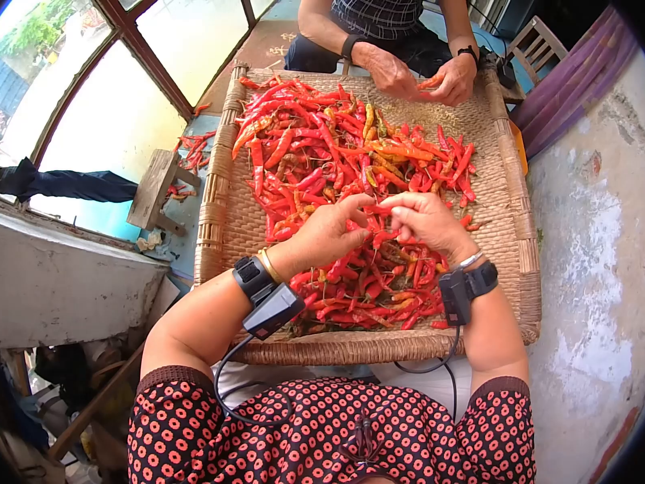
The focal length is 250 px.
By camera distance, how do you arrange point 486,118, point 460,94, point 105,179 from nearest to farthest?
point 460,94 < point 486,118 < point 105,179

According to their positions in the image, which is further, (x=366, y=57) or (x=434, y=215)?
(x=366, y=57)

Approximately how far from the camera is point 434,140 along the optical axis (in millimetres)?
472

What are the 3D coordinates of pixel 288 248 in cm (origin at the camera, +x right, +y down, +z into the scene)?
(-4.0, 0.8, 28.8)

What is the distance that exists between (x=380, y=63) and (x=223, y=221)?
41.3 cm

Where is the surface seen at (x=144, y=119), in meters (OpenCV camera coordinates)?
(-0.641, -0.444, 0.648)

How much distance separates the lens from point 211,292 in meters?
0.26

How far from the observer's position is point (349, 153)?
42.6 cm

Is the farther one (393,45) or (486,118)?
(393,45)

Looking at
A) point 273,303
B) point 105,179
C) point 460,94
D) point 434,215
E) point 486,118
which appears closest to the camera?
point 273,303

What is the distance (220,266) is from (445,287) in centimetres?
30.8

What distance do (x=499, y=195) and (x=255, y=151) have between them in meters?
0.48

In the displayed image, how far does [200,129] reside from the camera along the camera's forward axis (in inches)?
35.45

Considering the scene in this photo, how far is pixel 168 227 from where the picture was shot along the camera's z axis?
2.495 feet

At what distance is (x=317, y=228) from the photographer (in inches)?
11.64

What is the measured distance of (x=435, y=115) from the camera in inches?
18.62

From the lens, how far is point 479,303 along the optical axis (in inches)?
10.27

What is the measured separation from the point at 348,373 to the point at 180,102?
121.4 centimetres

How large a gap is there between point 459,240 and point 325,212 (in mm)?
170

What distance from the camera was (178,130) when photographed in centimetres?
87.3

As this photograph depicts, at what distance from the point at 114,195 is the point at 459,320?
3.049 ft

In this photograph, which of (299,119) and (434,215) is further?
(299,119)

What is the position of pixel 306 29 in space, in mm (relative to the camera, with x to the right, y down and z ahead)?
(-30, -491, 416)
